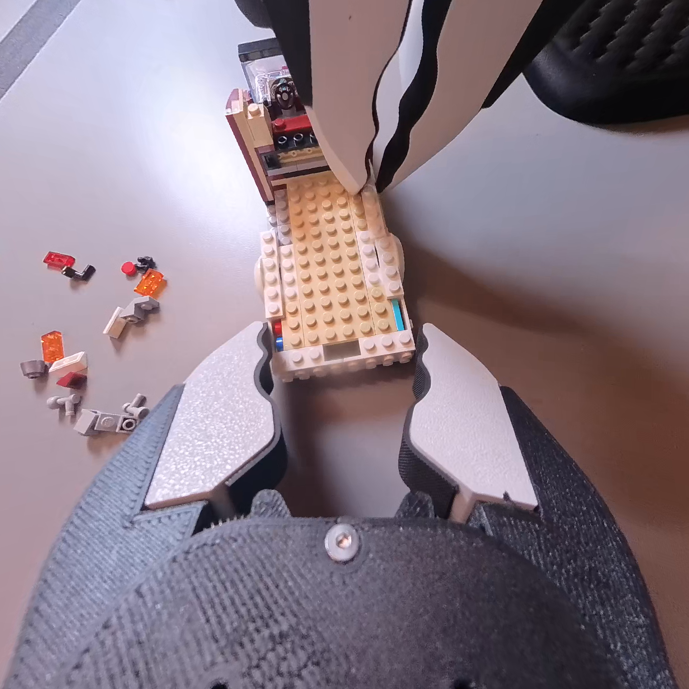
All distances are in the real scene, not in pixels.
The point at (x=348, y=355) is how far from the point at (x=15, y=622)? About 18.0 cm, straight-line.
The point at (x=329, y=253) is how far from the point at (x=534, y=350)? About 11.2 cm, straight-line.
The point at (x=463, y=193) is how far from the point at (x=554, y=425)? About 13.6 cm, straight-line.
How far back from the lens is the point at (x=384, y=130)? 19.4 cm, roughly.
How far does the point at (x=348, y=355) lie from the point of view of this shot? Roughly 13.2 cm from the viewpoint.
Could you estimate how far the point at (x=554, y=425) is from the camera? The camera is 13.1 cm from the point at (x=554, y=425).
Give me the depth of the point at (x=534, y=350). The depth is 14.2 cm.
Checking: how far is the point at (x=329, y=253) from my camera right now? Roughly 14.5 cm from the viewpoint.
